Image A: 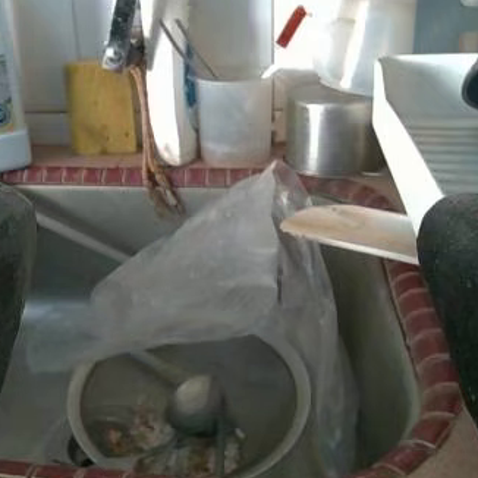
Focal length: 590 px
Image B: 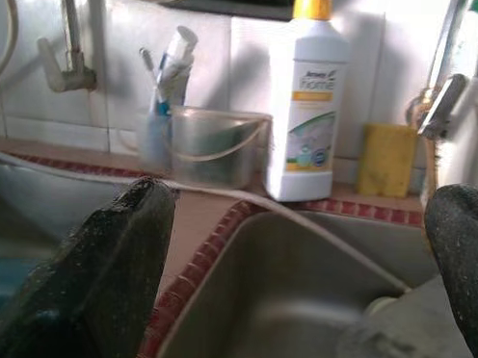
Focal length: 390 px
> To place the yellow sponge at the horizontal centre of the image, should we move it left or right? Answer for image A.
Right.
